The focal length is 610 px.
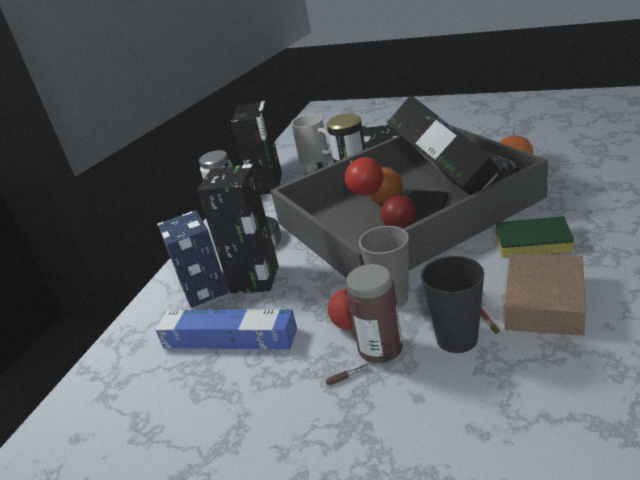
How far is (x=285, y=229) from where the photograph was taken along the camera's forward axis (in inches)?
45.95

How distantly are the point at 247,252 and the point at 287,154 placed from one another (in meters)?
0.542

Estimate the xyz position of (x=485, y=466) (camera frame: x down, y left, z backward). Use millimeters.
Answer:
(248, -181, -666)

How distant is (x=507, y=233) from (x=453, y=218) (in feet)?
0.291

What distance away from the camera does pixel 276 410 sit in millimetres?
787

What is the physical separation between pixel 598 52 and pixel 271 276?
13.446 ft

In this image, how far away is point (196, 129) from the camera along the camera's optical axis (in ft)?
14.522

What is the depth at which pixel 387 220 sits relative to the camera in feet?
3.426

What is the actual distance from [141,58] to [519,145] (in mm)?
3826

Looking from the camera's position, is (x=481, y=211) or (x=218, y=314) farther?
(x=481, y=211)

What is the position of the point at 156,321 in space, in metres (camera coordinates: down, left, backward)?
(0.133, 0.267, -0.994)

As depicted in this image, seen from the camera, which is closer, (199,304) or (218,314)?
(218,314)

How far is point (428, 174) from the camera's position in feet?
4.083

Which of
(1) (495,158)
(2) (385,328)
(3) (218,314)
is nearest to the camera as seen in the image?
(2) (385,328)

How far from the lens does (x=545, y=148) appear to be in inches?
49.42

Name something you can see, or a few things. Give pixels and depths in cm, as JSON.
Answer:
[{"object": "plug", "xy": [344, 375], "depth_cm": 80.6}]

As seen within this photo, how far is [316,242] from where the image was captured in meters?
1.052

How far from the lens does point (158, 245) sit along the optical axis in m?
3.100
